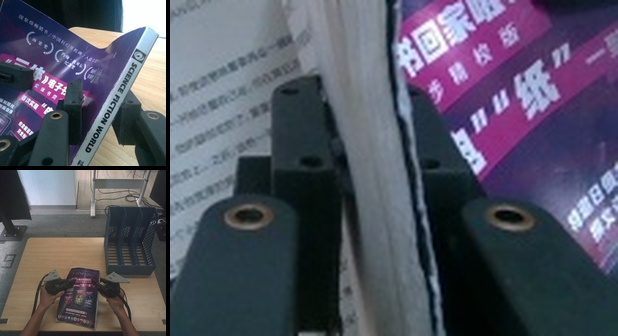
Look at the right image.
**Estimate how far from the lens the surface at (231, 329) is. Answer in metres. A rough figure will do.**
0.05

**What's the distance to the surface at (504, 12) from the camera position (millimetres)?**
159

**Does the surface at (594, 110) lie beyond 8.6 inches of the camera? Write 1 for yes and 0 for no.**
0

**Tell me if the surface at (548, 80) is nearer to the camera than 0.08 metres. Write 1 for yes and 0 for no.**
0

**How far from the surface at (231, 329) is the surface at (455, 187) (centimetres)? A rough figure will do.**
4

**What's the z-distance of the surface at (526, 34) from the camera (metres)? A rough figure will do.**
0.16

